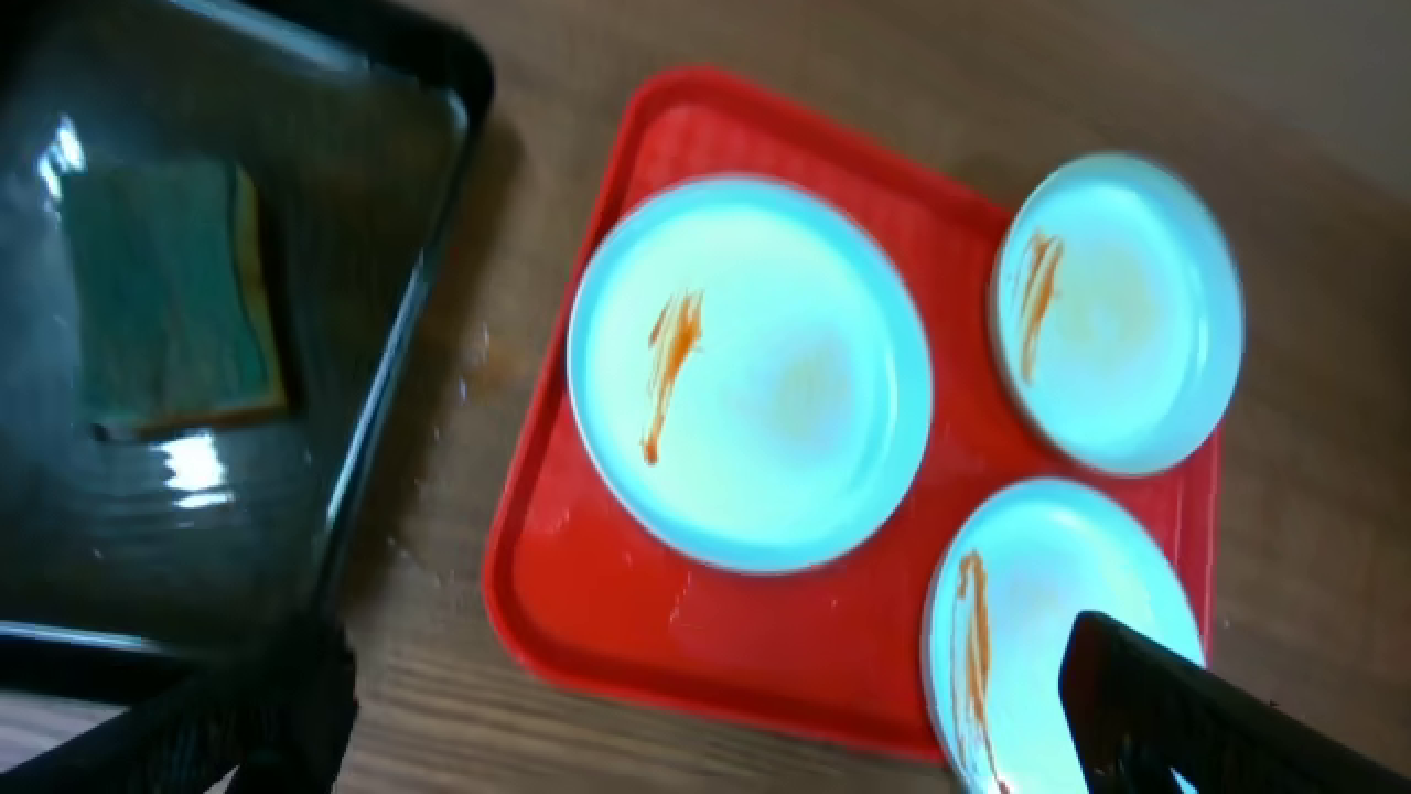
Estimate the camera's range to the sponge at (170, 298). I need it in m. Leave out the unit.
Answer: 0.245
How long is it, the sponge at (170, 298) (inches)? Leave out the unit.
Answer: 3.6
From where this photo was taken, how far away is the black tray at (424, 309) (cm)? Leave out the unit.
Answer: 30.3
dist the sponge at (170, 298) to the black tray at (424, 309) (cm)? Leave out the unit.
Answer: 8.8
